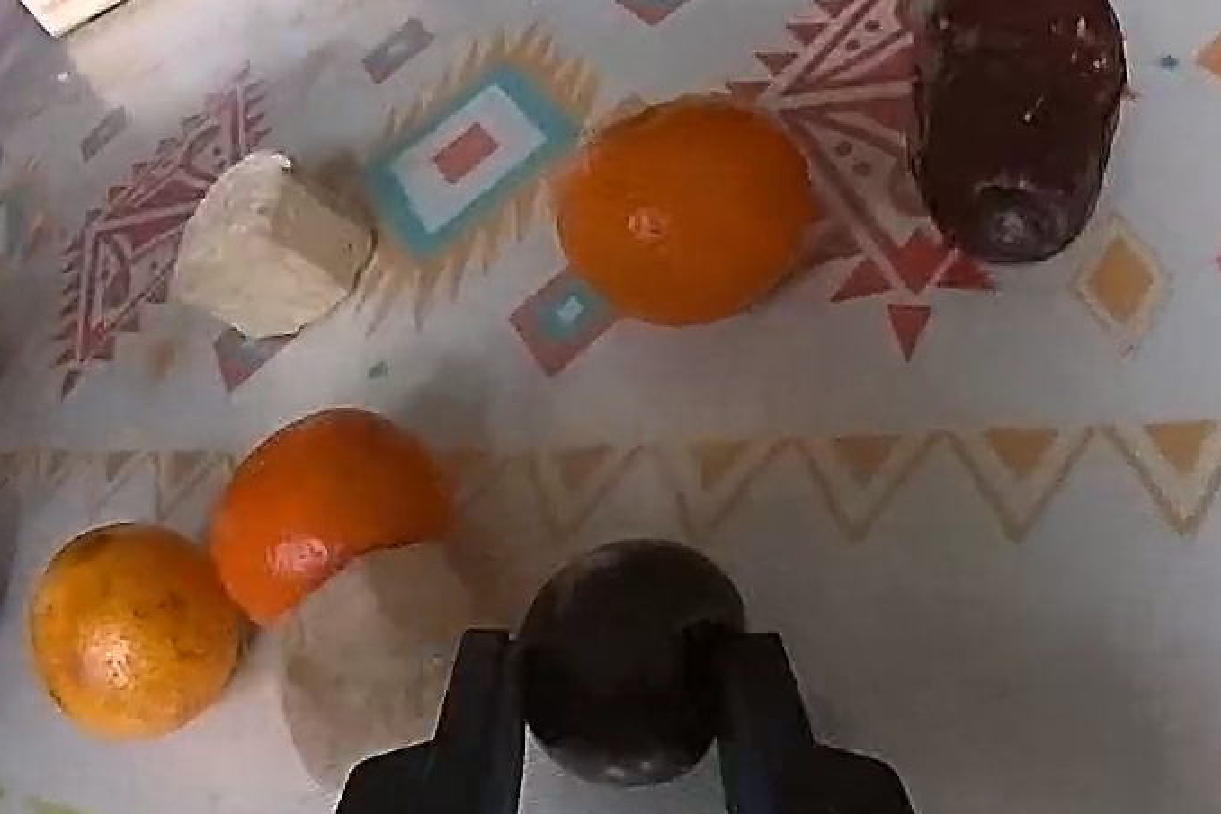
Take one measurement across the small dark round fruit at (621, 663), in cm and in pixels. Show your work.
Real size ≈ 2.9 cm
Opposite edges: (589, 781), (656, 540)
Size in pixels = √((656 - 589)² + (781 - 540)²) = 250 px
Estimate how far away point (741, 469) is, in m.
0.152
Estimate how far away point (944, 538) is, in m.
0.134
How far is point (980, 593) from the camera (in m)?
0.127
